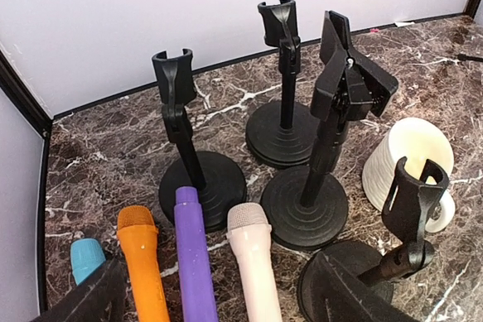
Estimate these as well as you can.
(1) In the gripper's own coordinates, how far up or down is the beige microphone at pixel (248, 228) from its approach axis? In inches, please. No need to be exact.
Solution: down by 5
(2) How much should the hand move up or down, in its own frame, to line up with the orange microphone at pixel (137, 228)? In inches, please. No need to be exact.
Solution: down by 5
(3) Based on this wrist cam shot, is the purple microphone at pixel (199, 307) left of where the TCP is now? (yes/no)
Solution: yes
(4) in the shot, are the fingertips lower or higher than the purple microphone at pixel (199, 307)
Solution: higher
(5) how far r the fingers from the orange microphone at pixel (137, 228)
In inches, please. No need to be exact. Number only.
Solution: 9
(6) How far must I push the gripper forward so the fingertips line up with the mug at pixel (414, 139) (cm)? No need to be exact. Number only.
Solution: 19
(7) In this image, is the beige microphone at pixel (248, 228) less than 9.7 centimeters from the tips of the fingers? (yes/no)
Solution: no
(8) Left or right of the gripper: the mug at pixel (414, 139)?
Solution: right
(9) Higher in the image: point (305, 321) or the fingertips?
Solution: the fingertips
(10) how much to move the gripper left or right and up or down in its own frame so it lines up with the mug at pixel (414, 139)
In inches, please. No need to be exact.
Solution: right by 10, down by 2
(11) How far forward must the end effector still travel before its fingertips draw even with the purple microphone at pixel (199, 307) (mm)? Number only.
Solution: 80
